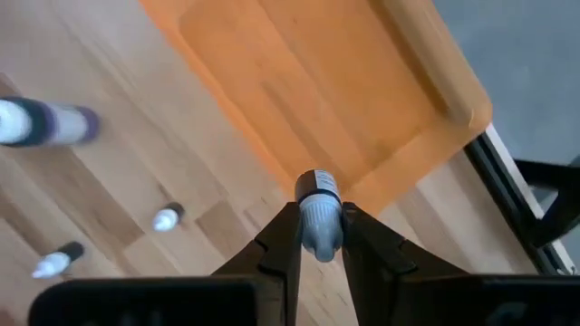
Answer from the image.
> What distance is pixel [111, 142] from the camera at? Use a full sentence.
In this image, the depth of pixel [111, 142] is roughly 27.4 cm.
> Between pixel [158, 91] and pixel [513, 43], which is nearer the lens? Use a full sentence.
Looking at pixel [513, 43] and pixel [158, 91], what sits nearer the lens is pixel [158, 91].
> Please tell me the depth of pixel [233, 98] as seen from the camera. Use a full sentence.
From where the picture was taken, pixel [233, 98] is about 28.4 cm away.
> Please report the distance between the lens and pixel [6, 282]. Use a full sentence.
The distance between the camera and pixel [6, 282] comes out to 27.6 cm.
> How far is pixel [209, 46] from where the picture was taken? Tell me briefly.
The camera is separated from pixel [209, 46] by 27.6 cm.
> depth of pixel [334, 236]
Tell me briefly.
The depth at pixel [334, 236] is 9.6 cm.
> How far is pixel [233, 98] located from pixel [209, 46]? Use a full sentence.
Pixel [209, 46] lies at a distance from pixel [233, 98] of about 5.2 cm.
